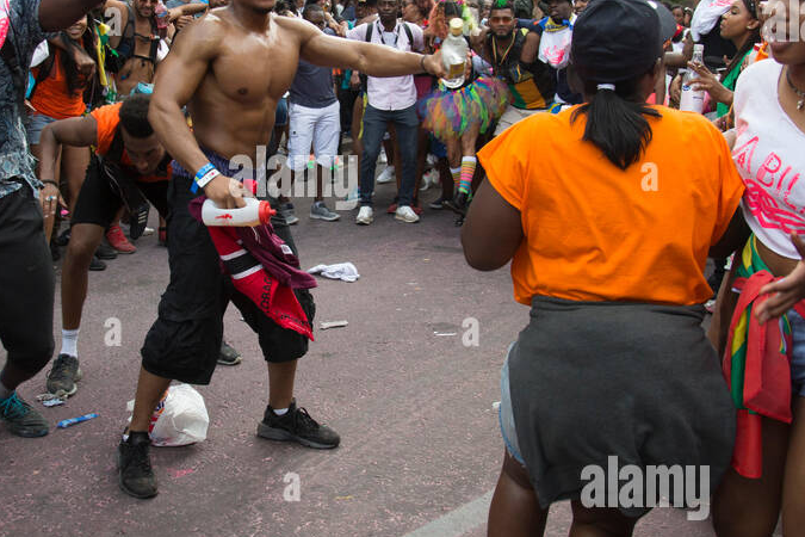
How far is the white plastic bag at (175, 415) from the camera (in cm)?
437.1
